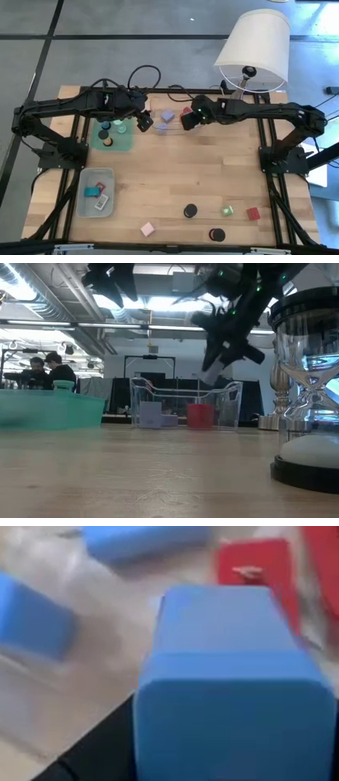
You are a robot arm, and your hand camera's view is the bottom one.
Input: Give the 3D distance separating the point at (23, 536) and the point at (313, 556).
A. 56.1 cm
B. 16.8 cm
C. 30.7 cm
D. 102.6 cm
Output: B.
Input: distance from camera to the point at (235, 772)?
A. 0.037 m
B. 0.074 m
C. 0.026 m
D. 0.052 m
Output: B.
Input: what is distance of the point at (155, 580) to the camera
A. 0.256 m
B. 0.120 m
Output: A.
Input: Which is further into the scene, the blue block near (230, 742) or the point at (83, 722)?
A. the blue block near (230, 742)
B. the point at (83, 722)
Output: B.
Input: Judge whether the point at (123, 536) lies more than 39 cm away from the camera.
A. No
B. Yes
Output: A.
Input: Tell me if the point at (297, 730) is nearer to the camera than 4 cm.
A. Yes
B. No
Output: B.
